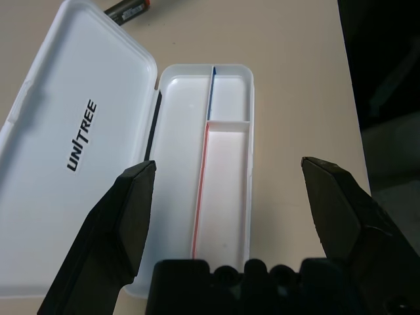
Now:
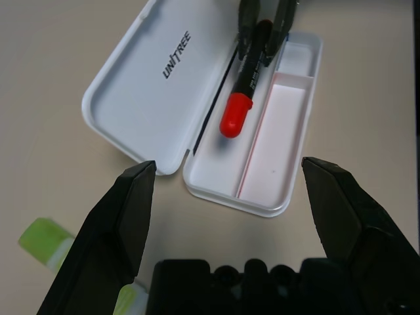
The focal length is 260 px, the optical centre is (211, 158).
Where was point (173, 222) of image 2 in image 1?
out of view
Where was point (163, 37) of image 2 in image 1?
[56, 122]
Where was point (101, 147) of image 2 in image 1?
hidden
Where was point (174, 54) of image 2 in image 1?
[79, 136]
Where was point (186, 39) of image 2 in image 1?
[91, 110]
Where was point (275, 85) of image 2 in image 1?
[210, 133]
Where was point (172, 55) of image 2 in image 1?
[76, 138]
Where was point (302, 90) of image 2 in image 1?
[241, 134]
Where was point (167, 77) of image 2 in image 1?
[74, 169]
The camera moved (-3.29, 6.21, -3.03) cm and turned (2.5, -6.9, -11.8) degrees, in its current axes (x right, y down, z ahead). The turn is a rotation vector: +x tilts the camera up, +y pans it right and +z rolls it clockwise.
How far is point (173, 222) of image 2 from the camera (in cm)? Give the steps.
Match in image 1: out of view, so can't triangulate
Depth by eye ≈ 19.8 cm
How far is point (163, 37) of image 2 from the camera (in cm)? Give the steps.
Match in image 1: (56, 122)
Lens distortion: small
Corrected for the turn = (56, 122) rotated by (-2.5, 6.9, 11.8) degrees = (105, 109)
Parallax in y = 109 − 37 = 72 px
Pixels from centre = 109 − 158 = -49 px
Depth = (focal length × move down − pixels from centre × move ahead) ÷ parallax = (260 × 6.21 − (-49) × (-3.03)) ÷ 72 = (1614.6 − 148.47) ÷ 72 = 1466.13 ÷ 72 = 20.4 cm
